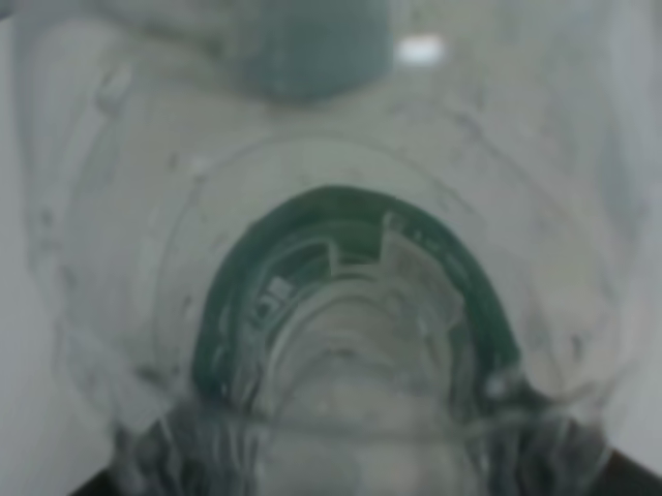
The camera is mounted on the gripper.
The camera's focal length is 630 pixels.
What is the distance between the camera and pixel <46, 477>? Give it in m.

0.196 m

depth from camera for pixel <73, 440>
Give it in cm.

19.9 cm

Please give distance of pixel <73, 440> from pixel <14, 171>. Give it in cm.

12.9 cm

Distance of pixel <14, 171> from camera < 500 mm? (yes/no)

yes

